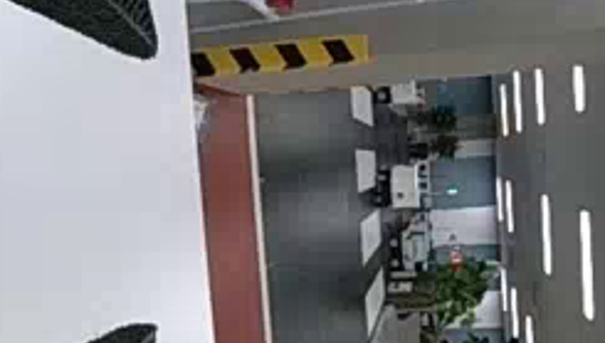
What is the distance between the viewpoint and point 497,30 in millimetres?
1915

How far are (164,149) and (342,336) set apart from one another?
16.536ft

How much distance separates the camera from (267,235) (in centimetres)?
334.6

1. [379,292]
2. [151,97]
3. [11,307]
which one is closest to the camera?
[11,307]

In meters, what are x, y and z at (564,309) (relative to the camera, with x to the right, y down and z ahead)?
(3.673, 1.945, 7.053)

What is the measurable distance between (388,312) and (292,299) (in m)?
4.889

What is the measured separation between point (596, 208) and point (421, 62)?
13.803ft

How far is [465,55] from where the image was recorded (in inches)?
84.85

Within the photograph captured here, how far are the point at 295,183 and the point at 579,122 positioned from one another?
3.856 m

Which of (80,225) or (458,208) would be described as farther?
(458,208)

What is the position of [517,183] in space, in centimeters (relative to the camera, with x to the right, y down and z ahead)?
(350.3, 19.8, 836.5)

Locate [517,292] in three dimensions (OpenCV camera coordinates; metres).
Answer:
(3.484, 1.965, 8.260)

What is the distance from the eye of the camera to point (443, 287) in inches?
342.21

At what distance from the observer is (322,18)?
6.826 ft

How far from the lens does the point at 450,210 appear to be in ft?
31.003

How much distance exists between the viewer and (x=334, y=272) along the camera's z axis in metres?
5.112

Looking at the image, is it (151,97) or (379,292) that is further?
(379,292)

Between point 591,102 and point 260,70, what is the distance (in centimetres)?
462.2

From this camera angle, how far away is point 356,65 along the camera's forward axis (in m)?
2.199

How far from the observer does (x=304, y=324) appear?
158.08 inches

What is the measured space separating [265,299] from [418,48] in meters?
1.848

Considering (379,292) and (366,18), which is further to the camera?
(379,292)

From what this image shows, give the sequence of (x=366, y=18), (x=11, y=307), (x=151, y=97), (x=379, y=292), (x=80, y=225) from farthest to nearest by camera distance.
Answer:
(x=379, y=292)
(x=366, y=18)
(x=151, y=97)
(x=80, y=225)
(x=11, y=307)
